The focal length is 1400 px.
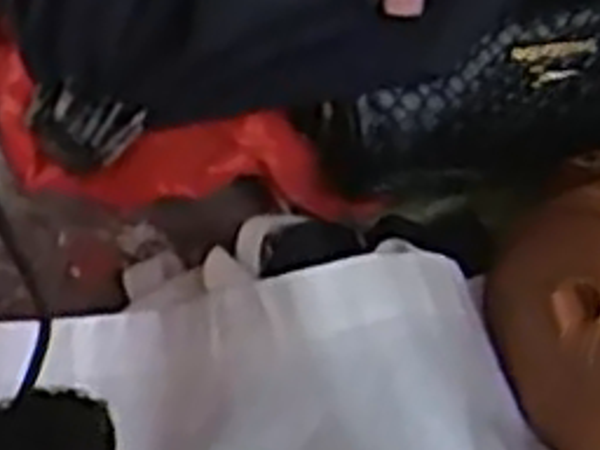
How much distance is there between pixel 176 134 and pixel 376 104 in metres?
0.103

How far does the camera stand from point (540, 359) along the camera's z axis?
22.23 inches

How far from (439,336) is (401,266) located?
0.032 m

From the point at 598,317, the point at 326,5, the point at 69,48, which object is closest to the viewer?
the point at 598,317

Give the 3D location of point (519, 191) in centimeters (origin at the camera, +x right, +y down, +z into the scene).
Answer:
(11.1, -1.7, 70.5)

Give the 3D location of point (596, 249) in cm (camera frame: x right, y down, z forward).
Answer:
(11.7, 1.0, 54.6)

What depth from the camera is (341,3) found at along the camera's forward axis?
25.32 inches

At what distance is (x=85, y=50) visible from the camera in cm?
70.9

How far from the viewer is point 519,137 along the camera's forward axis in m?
0.695

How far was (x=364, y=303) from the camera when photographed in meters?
0.562

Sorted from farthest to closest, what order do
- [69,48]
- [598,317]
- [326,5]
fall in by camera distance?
[69,48] → [326,5] → [598,317]

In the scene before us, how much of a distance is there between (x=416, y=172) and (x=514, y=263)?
0.410ft

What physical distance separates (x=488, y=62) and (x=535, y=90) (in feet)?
0.098

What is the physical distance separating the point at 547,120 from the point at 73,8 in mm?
239

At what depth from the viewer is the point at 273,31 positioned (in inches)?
26.02

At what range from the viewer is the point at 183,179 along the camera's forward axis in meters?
0.697

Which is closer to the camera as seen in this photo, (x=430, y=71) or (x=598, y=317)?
(x=598, y=317)

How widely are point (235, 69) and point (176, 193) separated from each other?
0.068 meters

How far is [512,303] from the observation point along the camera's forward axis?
22.88 inches

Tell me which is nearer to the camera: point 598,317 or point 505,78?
point 598,317

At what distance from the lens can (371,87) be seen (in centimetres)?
67.1

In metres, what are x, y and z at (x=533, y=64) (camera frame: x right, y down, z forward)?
(0.114, -0.079, 0.681)
